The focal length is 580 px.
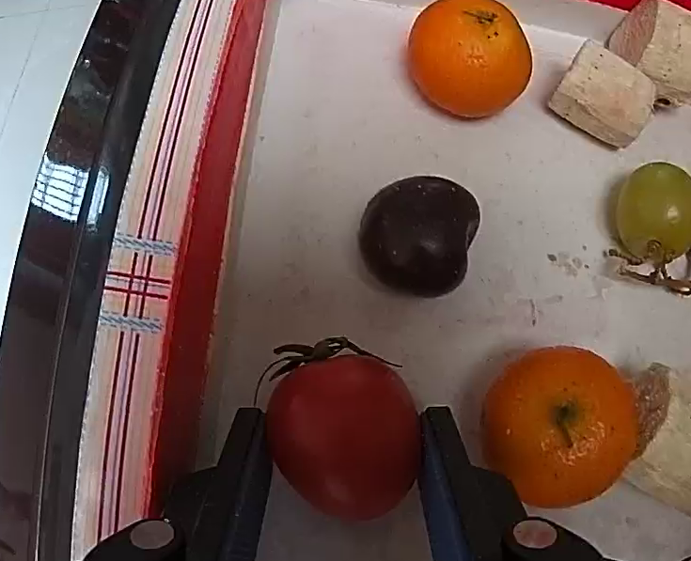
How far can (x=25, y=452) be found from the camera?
13.2cm

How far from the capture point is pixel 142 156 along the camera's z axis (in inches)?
5.77

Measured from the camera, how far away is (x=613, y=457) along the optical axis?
0.106 metres

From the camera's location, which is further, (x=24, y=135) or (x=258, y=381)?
(x=24, y=135)

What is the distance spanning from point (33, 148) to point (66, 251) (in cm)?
104.6

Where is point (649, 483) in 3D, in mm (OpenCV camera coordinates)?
(71, 48, 116)

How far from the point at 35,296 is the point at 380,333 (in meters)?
0.096

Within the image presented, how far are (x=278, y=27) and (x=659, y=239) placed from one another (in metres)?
0.128

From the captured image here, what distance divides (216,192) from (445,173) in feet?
0.211

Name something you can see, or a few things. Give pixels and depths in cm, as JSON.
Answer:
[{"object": "red-rimmed tray", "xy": [220, 183], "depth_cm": 12.9}, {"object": "red tomato", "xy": [344, 435], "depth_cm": 10.6}, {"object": "dark plum", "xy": [418, 234], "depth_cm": 12.5}, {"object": "green grape", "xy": [657, 209], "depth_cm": 13.5}]

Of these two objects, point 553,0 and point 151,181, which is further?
point 553,0

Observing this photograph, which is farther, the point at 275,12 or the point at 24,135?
the point at 24,135

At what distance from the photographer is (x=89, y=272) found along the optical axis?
14.1 cm

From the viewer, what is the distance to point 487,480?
94mm

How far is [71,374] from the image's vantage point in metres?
0.134

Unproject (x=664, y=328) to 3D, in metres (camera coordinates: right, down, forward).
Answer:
(0.091, 0.014, 0.147)

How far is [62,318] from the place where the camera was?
14.1cm

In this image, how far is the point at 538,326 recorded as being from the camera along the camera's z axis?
5.67 inches
